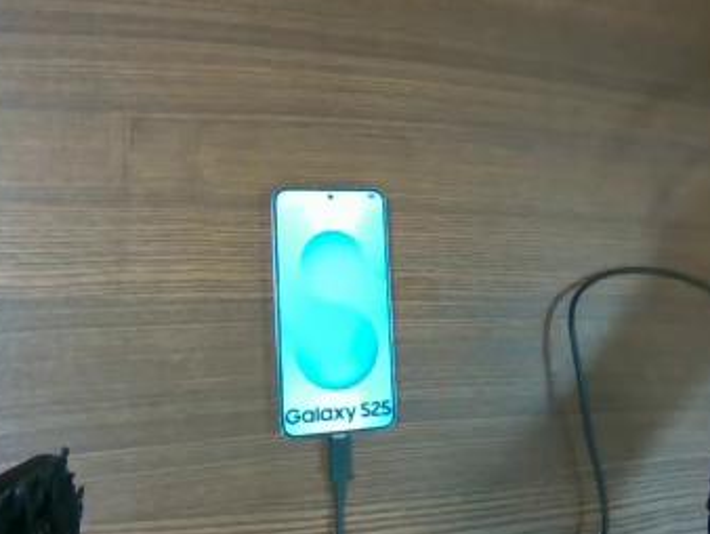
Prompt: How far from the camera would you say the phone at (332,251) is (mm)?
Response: 412 millimetres.

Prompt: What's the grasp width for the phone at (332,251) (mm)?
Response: 70 millimetres.

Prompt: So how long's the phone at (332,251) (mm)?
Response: 144 millimetres.

